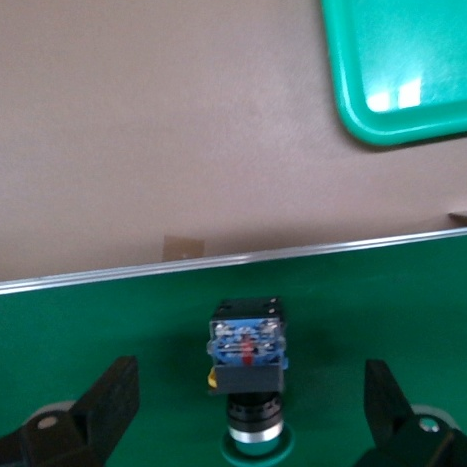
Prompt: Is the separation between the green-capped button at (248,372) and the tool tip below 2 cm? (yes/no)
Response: yes

